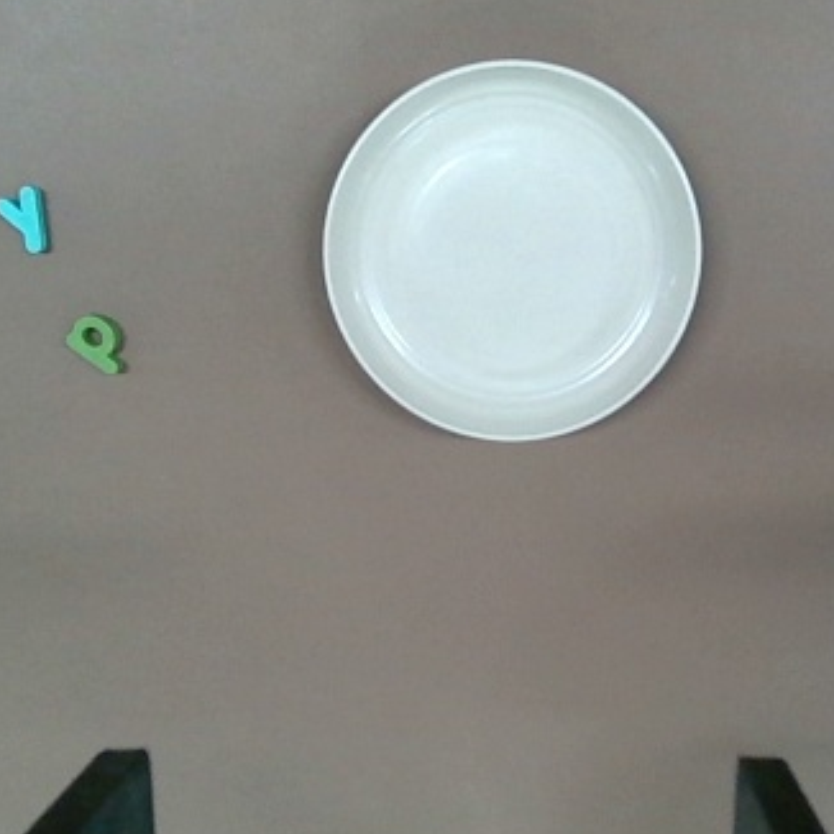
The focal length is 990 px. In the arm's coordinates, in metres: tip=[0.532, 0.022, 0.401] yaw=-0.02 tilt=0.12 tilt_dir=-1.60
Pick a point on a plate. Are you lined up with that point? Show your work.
Plate: pixel (515, 216)
Going straight down, the gripper lands at: (491, 361)
Gap right in the image: about 0.014 m
Gap up in the image: about 0.079 m
Image right, in the arm's axes = (cos(yaw), sin(yaw)) = (cos(-0.02), sin(-0.02)) = (1.000, -0.020)
Image up, in the arm's axes = (-sin(yaw), cos(yaw)) = (0.020, 1.000)
Move = gap right * image right + gap up * image up = 0.014 * (1.000, -0.020) + 0.079 * (0.020, 1.000) = (0.016, 0.079) m
Target = tip + move = (0.532, 0.022) + (0.016, 0.079) = (0.548, 0.101) m
Distance to move = sqrt(0.016^2 + 0.079^2) = 0.081 m
Lined up (within 0.02 m)? 0.081 >= 0.02, so no
